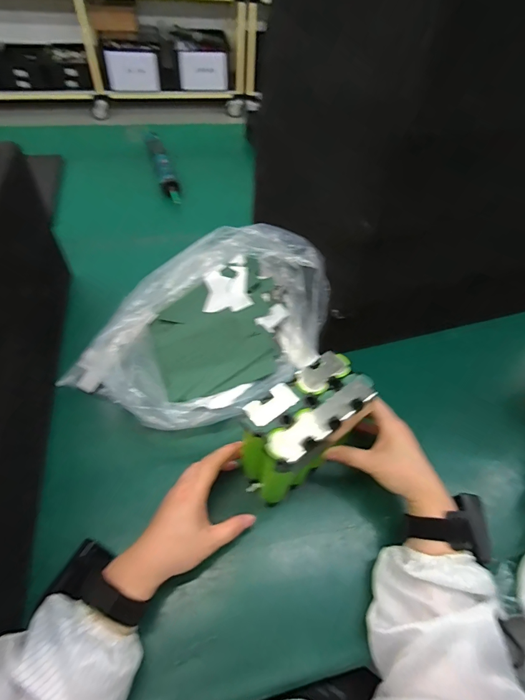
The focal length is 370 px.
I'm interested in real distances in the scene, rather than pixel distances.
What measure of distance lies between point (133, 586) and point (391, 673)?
250 millimetres

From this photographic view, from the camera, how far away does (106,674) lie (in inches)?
11.75

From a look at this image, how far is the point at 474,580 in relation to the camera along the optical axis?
34.4 centimetres

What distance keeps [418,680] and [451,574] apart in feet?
0.302

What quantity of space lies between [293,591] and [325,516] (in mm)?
89

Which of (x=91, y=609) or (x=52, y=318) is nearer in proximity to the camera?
(x=91, y=609)

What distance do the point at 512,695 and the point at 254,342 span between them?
0.455 metres

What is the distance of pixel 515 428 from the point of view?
1.814 ft

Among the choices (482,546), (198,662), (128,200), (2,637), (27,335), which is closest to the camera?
(2,637)

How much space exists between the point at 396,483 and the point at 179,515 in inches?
9.16

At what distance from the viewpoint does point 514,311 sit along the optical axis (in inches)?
26.73

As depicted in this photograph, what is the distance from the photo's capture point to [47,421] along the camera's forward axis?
481 mm

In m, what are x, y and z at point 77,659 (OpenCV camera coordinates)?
(-0.145, 0.242, 0.289)

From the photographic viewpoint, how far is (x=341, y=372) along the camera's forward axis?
401mm

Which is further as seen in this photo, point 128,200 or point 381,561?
point 128,200

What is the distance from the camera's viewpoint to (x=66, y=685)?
28.7 cm

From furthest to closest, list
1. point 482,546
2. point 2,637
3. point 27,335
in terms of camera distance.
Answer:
point 27,335 → point 482,546 → point 2,637

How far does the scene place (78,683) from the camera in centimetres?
28.7

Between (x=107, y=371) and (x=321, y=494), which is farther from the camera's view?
(x=107, y=371)

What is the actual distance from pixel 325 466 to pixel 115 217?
2.456 feet

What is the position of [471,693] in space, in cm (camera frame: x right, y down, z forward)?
(17.2, 28.2, 30.4)

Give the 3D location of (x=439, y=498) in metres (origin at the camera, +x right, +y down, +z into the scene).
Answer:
(0.183, 0.154, 0.382)

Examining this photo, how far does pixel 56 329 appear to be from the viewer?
56.2cm
